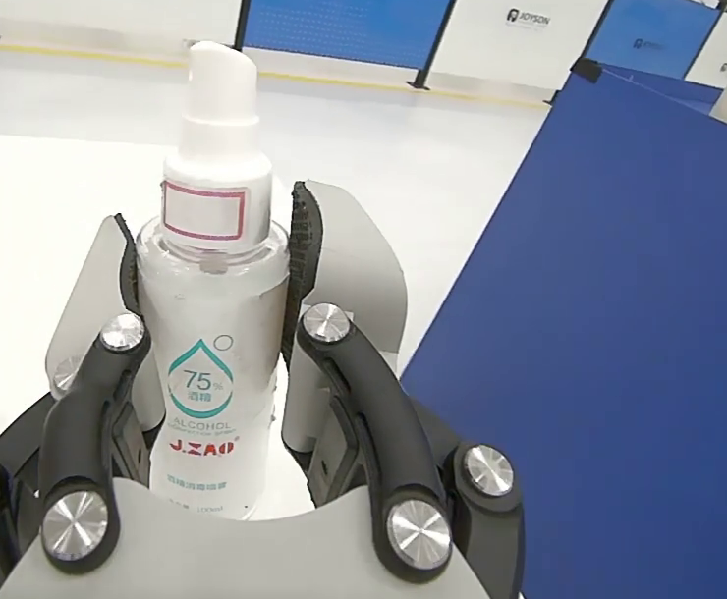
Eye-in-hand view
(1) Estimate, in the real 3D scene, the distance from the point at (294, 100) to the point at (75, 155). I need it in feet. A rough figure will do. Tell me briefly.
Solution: Somewhere around 7 ft.
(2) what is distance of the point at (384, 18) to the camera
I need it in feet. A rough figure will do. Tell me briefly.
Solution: Roughly 9 ft.
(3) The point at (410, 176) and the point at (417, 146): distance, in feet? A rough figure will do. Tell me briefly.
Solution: About 1 ft apart.
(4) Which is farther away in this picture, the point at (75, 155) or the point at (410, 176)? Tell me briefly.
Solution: The point at (410, 176), by depth.
